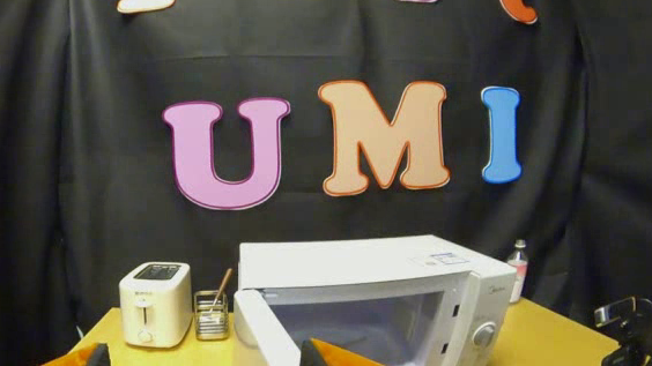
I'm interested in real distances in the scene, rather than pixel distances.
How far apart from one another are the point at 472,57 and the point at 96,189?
1.094m

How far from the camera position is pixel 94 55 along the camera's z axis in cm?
76.2

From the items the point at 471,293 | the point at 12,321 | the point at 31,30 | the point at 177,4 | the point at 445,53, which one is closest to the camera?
the point at 471,293

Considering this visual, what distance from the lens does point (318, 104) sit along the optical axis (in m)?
0.871

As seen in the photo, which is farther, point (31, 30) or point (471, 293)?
point (31, 30)

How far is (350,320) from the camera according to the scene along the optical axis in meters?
0.601

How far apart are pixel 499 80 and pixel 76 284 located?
1331 millimetres

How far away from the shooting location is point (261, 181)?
2.793 ft

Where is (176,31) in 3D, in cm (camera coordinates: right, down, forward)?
(-35.3, -44.4, 81.1)

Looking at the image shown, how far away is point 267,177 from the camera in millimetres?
853

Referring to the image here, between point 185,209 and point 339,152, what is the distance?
39.7 centimetres

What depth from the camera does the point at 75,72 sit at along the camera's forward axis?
29.33 inches

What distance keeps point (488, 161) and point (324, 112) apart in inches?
18.91

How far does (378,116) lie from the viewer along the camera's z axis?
888 mm

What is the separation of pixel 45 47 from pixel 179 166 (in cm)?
50.2

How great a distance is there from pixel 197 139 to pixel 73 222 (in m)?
0.403

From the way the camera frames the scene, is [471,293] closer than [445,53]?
Yes

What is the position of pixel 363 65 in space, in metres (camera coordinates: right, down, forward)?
(0.111, -0.331, 0.897)

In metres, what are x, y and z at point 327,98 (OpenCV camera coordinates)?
(0.012, -0.225, 0.867)

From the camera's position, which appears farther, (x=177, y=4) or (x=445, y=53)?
(x=445, y=53)

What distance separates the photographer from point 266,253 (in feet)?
1.914

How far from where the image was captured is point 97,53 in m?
0.765

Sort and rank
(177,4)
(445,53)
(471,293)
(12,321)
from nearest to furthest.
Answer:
(471,293)
(12,321)
(177,4)
(445,53)
